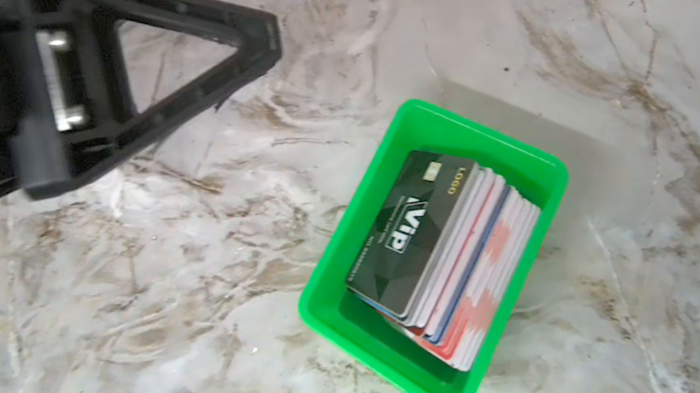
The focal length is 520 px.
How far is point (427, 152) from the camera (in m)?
0.302
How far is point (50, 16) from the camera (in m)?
0.149
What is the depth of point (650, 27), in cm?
31.3
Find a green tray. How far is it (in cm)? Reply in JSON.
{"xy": [339, 316], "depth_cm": 28.3}
